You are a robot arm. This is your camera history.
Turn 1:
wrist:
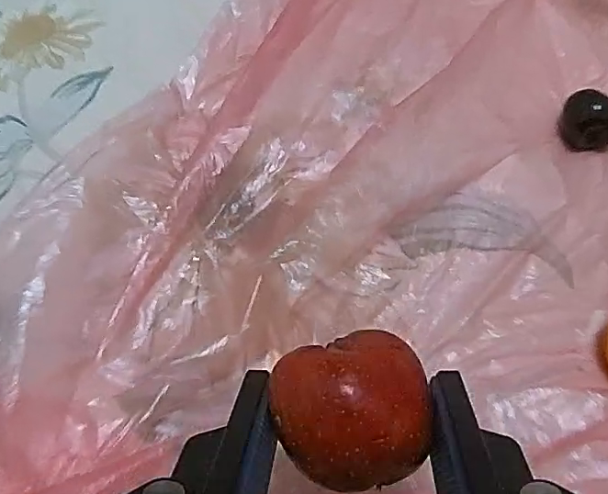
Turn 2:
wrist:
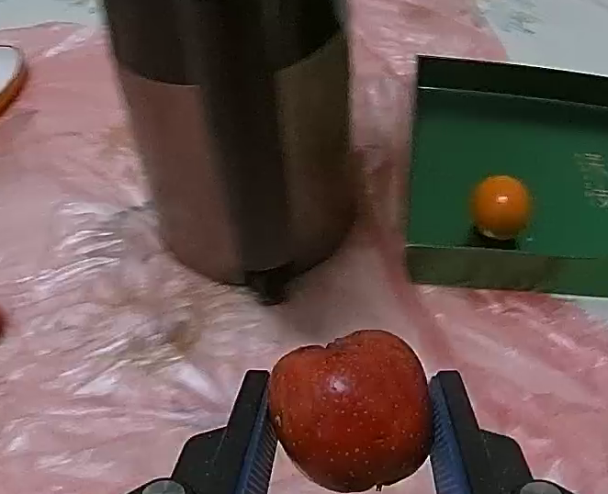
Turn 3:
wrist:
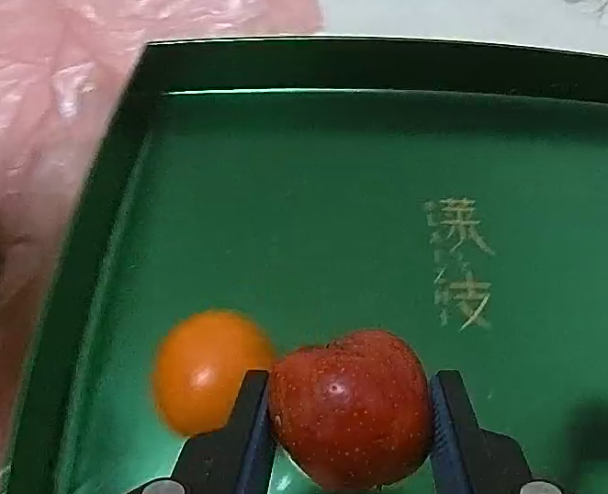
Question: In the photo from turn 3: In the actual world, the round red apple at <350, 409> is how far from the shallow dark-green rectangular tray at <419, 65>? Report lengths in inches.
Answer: That's roughly 8.3 in.

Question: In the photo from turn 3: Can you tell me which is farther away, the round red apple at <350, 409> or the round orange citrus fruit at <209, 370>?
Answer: My answer is the round orange citrus fruit.

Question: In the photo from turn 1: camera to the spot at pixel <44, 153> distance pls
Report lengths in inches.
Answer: Roughly 9.2 in from the viewpoint.

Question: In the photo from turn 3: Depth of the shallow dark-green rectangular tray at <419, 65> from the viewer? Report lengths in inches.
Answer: About 10.4 in.

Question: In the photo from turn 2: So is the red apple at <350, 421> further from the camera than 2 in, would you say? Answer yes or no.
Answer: Yes

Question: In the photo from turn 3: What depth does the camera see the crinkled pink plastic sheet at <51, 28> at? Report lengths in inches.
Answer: The depth is 11.6 in.

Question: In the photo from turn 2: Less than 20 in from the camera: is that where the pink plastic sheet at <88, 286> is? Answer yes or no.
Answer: Yes

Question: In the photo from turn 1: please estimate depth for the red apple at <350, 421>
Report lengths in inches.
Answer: The depth is 3.7 in.

